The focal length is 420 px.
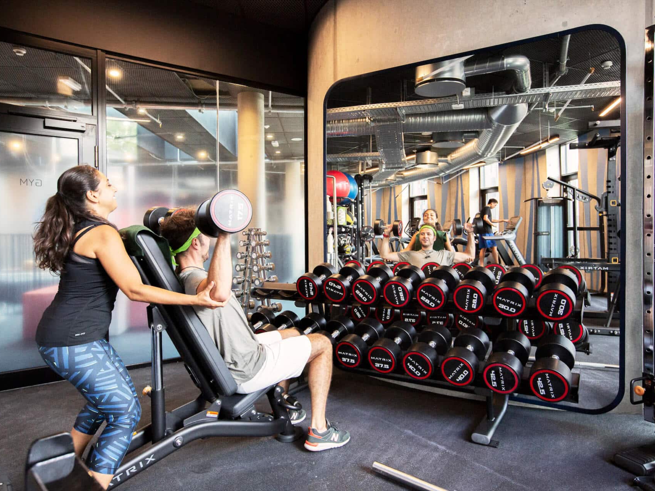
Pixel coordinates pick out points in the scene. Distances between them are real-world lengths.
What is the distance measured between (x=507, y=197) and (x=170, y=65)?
2.70m

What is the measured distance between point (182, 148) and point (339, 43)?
1544 mm

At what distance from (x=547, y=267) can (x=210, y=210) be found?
3.18 metres

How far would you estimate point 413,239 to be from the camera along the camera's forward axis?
126 inches

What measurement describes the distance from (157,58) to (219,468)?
9.30ft

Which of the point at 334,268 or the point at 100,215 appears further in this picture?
the point at 334,268

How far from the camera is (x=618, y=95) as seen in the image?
235cm

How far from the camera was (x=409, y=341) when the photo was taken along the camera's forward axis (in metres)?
2.49

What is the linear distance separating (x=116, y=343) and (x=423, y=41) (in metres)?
3.13

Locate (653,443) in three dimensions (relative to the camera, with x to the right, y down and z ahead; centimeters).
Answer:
(153, 93, 197)

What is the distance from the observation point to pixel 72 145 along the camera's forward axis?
3.07m

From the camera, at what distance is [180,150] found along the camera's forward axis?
358 cm

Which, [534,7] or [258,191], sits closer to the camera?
[534,7]

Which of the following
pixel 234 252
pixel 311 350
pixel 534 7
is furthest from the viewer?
pixel 234 252

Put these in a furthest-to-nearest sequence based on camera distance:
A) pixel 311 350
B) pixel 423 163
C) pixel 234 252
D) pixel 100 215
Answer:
pixel 234 252 > pixel 423 163 > pixel 311 350 > pixel 100 215

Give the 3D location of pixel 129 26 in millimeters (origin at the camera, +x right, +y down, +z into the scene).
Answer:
(-1431, -1585, 3067)

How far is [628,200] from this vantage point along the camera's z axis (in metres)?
2.15

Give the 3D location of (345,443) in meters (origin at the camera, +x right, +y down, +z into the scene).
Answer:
(0.08, 0.95, 2.02)

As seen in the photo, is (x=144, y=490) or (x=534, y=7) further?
(x=534, y=7)

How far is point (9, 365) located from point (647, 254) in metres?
3.82

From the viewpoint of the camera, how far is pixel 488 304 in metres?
2.19

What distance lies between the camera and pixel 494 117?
2947 millimetres

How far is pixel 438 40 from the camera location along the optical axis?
8.72ft
